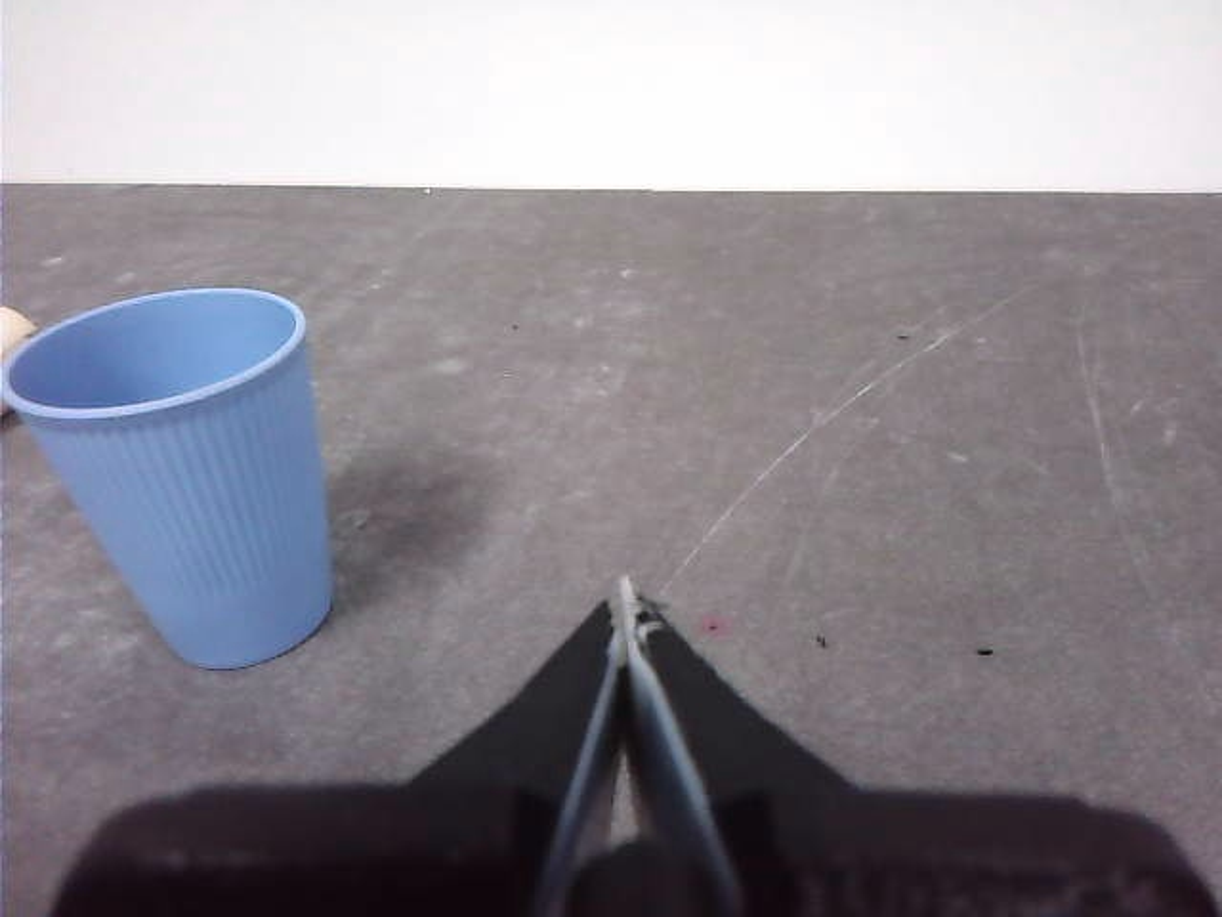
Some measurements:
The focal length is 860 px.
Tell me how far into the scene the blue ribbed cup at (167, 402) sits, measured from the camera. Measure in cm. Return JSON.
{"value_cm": 22.8}
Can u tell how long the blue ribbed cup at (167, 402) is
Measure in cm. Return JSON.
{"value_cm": 12.2}
